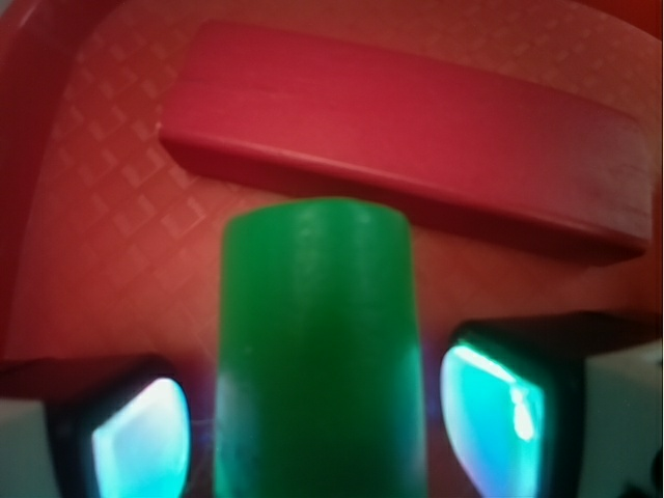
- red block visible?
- yes
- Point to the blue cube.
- I can't answer that: there isn't a blue cube in the photo.
